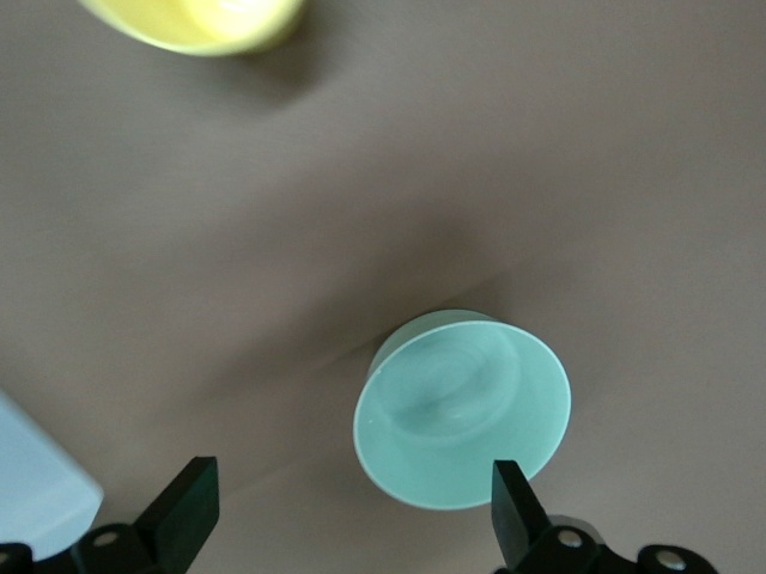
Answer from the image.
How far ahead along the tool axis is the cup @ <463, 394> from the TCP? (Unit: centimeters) 13.0 cm
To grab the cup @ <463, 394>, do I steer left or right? right
